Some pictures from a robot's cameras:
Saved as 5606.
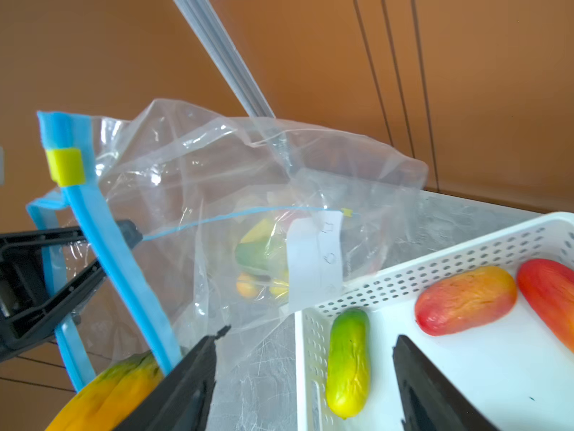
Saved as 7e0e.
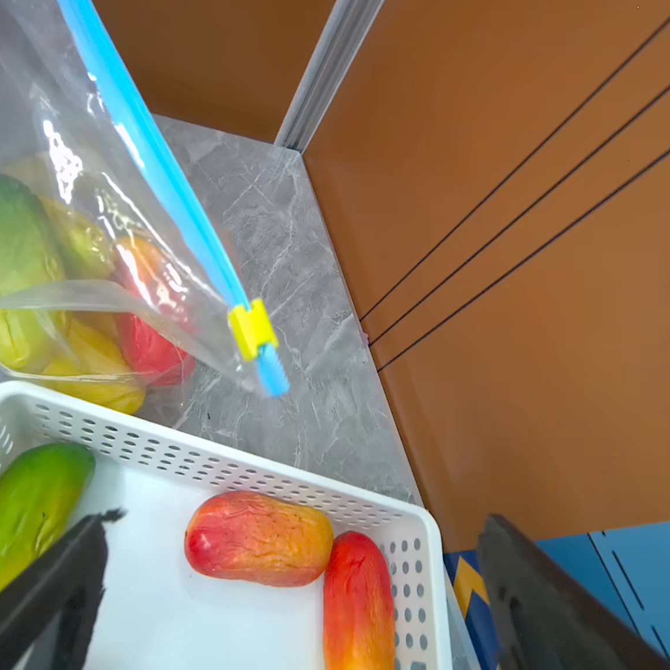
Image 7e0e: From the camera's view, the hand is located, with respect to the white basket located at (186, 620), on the right.
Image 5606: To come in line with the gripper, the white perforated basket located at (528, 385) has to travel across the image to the left.
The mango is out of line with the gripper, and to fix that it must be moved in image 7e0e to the right.
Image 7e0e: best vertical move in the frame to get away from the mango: up
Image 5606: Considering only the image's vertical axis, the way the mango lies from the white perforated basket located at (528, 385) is up.
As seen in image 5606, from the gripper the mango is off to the right.
